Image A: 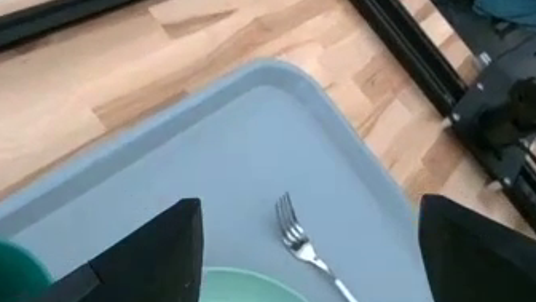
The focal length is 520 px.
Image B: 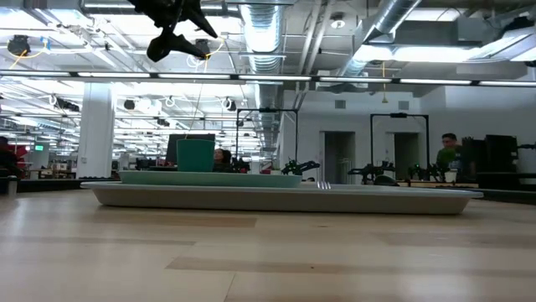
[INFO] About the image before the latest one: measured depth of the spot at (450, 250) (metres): 0.09
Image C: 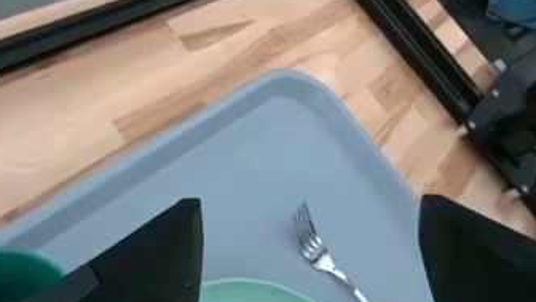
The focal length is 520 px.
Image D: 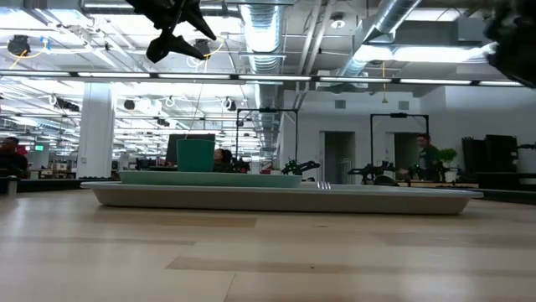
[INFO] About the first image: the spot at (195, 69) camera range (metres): 0.51
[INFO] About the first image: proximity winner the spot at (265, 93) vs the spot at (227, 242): spot at (227, 242)
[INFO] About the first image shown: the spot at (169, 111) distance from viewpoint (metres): 0.44
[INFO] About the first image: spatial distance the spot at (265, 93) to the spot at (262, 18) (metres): 0.11
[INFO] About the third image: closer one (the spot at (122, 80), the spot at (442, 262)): spot at (442, 262)
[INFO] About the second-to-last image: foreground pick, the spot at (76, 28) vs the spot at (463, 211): spot at (463, 211)
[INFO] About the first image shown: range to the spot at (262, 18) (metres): 0.60
